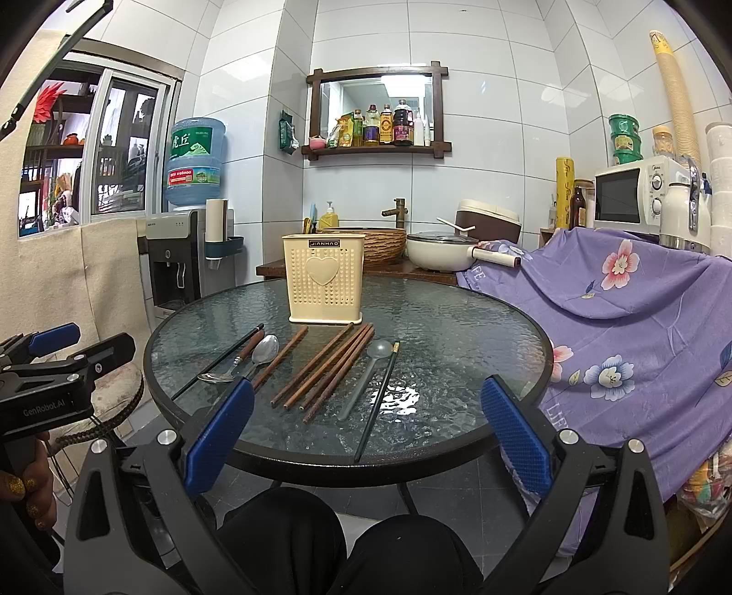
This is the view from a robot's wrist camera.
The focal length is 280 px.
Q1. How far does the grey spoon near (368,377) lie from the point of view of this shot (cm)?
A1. 33.3 centimetres

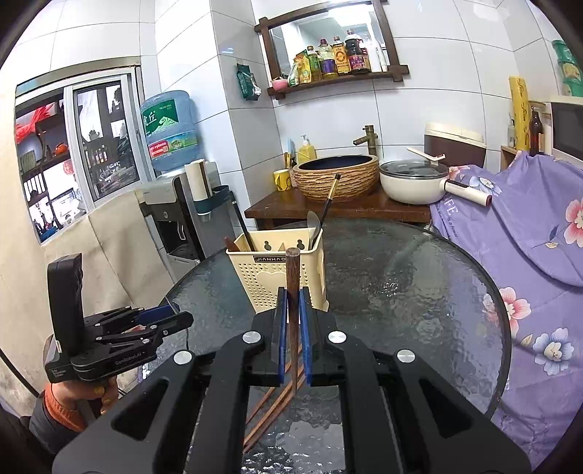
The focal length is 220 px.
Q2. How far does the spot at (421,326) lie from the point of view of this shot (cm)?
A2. 30.6 centimetres

